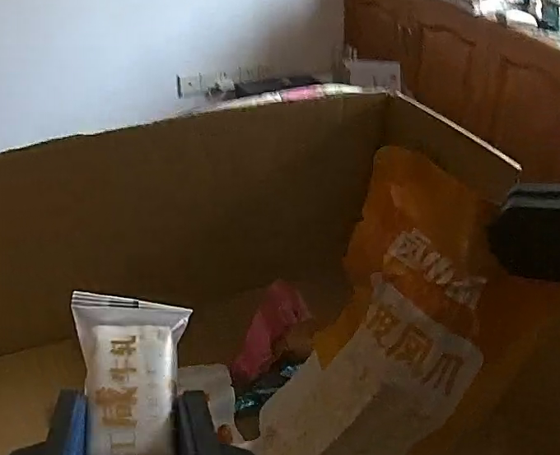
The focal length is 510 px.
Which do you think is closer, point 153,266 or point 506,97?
point 153,266

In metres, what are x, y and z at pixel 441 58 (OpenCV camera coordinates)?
(0.594, -0.585, 1.652)

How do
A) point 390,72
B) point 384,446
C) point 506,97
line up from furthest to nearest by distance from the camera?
point 390,72
point 506,97
point 384,446

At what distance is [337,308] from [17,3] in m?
1.593

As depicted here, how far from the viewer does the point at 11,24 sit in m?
1.418

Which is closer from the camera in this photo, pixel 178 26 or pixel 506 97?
pixel 506 97

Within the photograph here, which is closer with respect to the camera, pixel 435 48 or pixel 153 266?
pixel 153 266

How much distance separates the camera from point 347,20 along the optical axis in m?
2.014

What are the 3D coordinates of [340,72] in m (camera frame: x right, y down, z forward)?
(0.268, -0.617, 1.982)

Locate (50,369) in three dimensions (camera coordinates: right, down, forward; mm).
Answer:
(-127, 80, 255)

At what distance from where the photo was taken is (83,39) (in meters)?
1.580

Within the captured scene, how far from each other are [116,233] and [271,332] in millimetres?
96

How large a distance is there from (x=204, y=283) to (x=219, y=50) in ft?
5.648

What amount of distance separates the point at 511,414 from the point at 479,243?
0.177 meters

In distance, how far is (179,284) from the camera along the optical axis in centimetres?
29.1

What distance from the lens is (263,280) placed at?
0.323 meters

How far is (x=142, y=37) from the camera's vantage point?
5.534ft

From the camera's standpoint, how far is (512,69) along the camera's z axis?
54.97 inches

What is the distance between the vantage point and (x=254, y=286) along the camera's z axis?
0.322 metres

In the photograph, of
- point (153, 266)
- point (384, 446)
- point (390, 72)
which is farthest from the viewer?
point (390, 72)

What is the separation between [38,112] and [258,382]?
5.546 ft

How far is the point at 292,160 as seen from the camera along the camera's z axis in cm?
28.7

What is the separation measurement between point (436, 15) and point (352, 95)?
5.116ft
